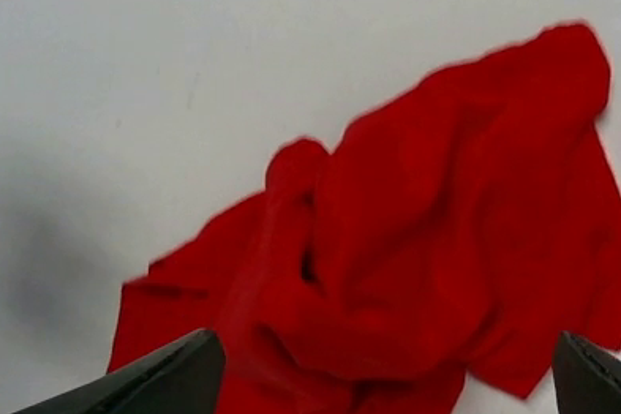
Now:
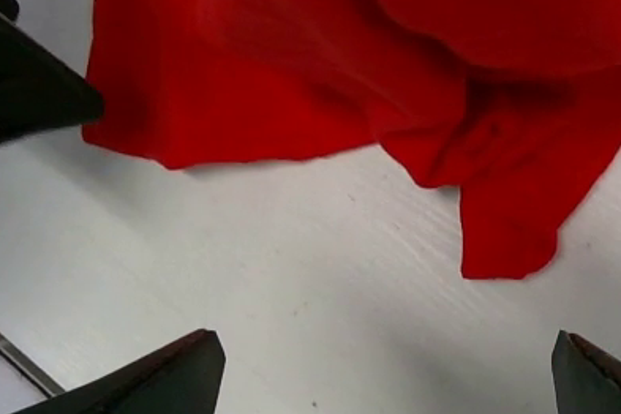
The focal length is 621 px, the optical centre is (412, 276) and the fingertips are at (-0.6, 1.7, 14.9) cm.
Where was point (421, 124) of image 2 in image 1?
[327, 407]
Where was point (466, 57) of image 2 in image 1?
[341, 377]
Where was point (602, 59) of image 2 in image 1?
[415, 368]
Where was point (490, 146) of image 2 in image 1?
out of view
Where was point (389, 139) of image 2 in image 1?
out of view
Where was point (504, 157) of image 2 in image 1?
out of view
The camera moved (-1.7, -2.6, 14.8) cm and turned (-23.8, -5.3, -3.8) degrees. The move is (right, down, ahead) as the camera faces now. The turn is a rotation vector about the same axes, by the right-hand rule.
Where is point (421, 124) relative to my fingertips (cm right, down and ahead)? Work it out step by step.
In image 1: (327, 407)
Lens distortion: small
Corrected for the turn = (327, 407) rotated by (23.8, 5.3, 3.8) degrees = (386, 141)
Disparity in x = 386 − 421 = -35 px
Pixels from centre = 386 − 412 = -26 px
Depth = (focal length × move right − pixels from centre × move ahead) / disparity = (621 × (-1.7) − (-26) × 14.8) / (-35) = (-1055.7 − (-384.8)) / (-35) = -670.9 / (-35) = 19.2 cm
Right of the camera = (x − centre x) × depth / focal length = (421 − 412) × 19.2 / 621 = 0.3 cm
Down from the camera = (y − centre y) × depth / focal length = (124 − 276) × 19.2 / 621 = -4.7 cm
Offset = (right, down, depth) − fingertips = (0.3, -4.7, 19.2) − (-0.6, 1.7, 14.9) = (0.9, -6.4, 4.3) cm
Between the fingers? no
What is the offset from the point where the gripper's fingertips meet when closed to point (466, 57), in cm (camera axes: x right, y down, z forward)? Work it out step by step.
In image 1: (341, 377)
Lens distortion: small
Corrected for the turn = (341, 377) rotated by (23.8, 5.3, 3.8) degrees = (401, 112)
Disparity in x = 401 − 466 = -65 px
Pixels from centre = 401 − 412 = -11 px
Depth = (focal length × move right − pixels from centre × move ahead) / disparity = (621 × (-1.7) − (-11) × 14.8) / (-65) = (-1055.7 − (-162.8)) / (-65) = -892.9 / (-65) = 13.7 cm
Right of the camera = (x − centre x) × depth / focal length = (466 − 412) × 13.7 / 621 = 1.2 cm
Down from the camera = (y − centre y) × depth / focal length = (57 − 276) × 13.7 / 621 = -4.8 cm
Offset = (right, down, depth) − fingertips = (1.2, -4.8, 13.7) − (-0.6, 1.7, 14.9) = (1.8, -6.5, -1.2) cm
Between the fingers? no
